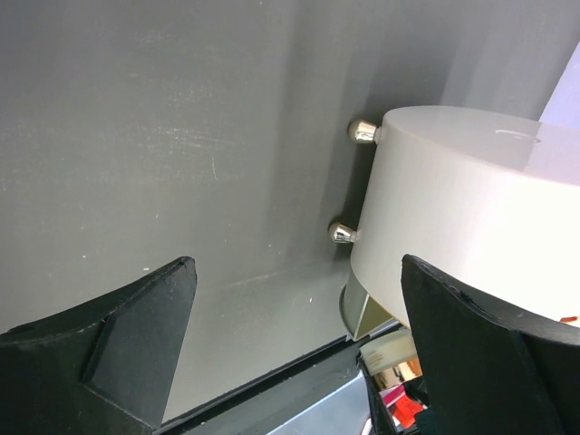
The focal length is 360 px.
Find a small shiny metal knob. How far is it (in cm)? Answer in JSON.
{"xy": [361, 130], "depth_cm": 36.3}
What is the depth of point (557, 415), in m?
0.060
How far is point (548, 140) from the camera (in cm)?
31.5
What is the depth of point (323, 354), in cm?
61.7
